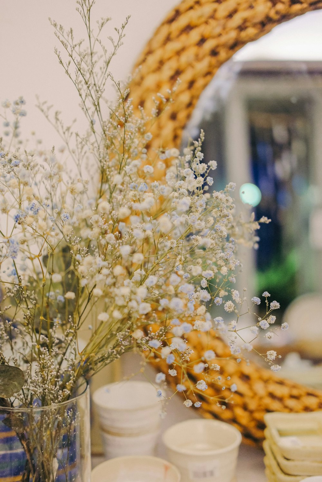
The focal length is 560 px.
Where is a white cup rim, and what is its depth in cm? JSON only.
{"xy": [209, 452], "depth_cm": 54.0}
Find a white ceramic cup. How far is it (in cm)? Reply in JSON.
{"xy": [128, 418], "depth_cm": 57.3}
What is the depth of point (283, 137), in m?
0.77
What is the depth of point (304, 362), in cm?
69.9
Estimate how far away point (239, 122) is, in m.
0.75
